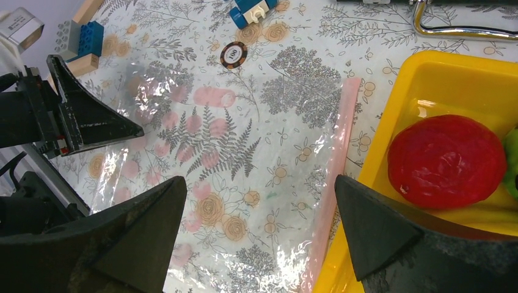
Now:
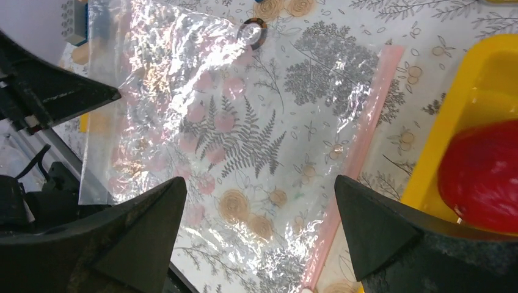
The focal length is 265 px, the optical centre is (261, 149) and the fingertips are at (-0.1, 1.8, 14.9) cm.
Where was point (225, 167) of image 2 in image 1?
[203, 172]
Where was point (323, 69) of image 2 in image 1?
[294, 84]
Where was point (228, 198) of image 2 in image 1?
[204, 201]
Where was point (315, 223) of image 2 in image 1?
[286, 220]
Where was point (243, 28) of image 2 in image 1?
[226, 50]
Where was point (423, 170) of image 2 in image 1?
[371, 164]
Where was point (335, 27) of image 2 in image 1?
[304, 50]
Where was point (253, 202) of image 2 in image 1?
[228, 204]
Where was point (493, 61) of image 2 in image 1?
[423, 72]
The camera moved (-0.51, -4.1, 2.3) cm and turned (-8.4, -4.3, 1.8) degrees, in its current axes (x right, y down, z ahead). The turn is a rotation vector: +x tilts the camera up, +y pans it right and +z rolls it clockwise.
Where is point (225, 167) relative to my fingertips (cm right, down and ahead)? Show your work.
Match in image 1: (203, 172)
Lens distortion: small
Without the rotation = (203, 172) rotated by (8.4, 4.3, -1.8) degrees = (224, 134)
Parallax in y = 134 - 167 = -33 px
Pixels from centre = 134 - 149 = -15 px
Depth = (focal length × move down - pixels from centre × move ahead) / parallax = (265 × (-4.1) - (-15) × 2.3) / (-33) = (-1086.5 - (-34.5)) / (-33) = -1052 / (-33) = 31.9 cm
Right of the camera = (x - centre x) × depth / focal length = (225 - 261) × 31.9 / 265 = -4.3 cm
Down from the camera = (y - centre y) × depth / focal length = (167 - 149) × 31.9 / 265 = 2.2 cm
Offset = (right, down, depth) - fingertips = (-4.3, 2.2, 31.9) - (-0.1, 1.8, 14.9) = (-4.2, 0.4, 17.0) cm
Between the fingers? no
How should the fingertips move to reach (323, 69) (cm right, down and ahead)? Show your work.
Match in image 1: (294, 84)
Lens distortion: small
Without the rotation = (294, 84) rotated by (8.4, 4.3, -1.8) degrees = (314, 38)
Parallax in y = 38 - 69 = -31 px
Pixels from centre = 38 - 149 = -111 px
Depth = (focal length × move down - pixels from centre × move ahead) / parallax = (265 × (-4.1) - (-111) × 2.3) / (-31) = (-1086.5 - (-255.3)) / (-31) = -831.2 / (-31) = 26.8 cm
Right of the camera = (x - centre x) × depth / focal length = (323 - 261) × 26.8 / 265 = 6.3 cm
Down from the camera = (y - centre y) × depth / focal length = (69 - 149) × 26.8 / 265 = -8.1 cm
Offset = (right, down, depth) - fingertips = (6.3, -8.1, 26.8) - (-0.1, 1.8, 14.9) = (6.4, -9.9, 11.9) cm
Between the fingers? no
